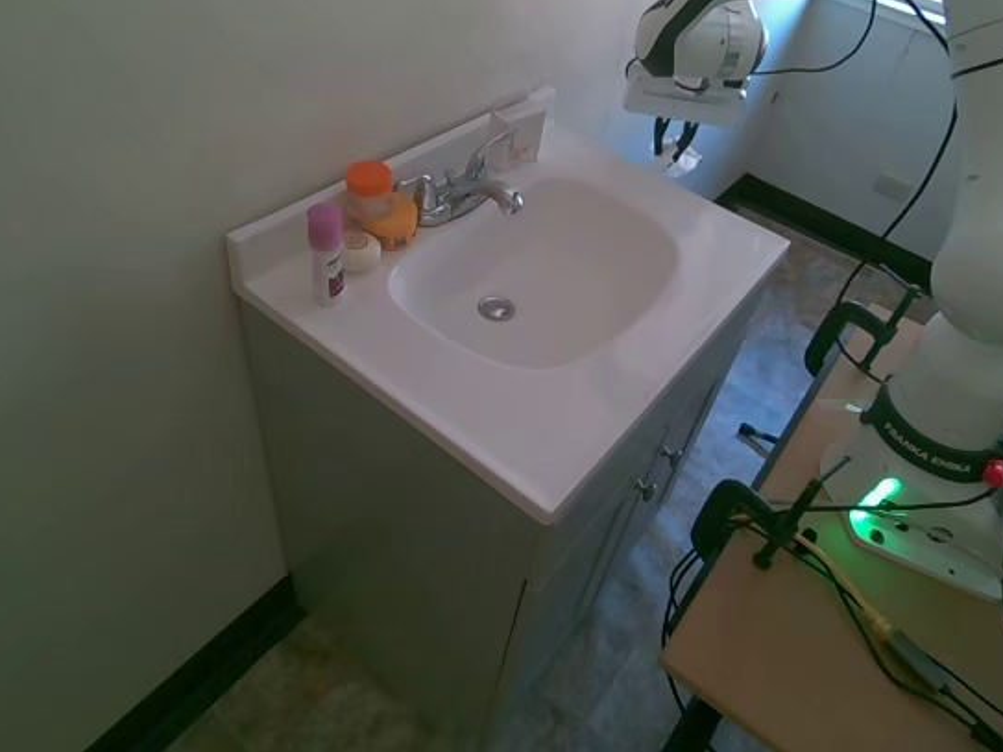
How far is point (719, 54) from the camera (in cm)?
99.2
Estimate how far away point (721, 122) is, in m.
1.201
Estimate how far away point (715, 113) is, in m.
1.190
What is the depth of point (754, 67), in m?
1.016
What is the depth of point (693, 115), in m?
1.197
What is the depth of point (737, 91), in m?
1.150
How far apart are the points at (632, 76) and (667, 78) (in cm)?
15.5
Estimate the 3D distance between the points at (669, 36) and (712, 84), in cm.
20.7
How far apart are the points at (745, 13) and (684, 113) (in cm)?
21.9
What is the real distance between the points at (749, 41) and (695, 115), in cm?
21.2
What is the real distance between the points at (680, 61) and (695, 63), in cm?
2.3
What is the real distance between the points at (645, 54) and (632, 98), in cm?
18.7
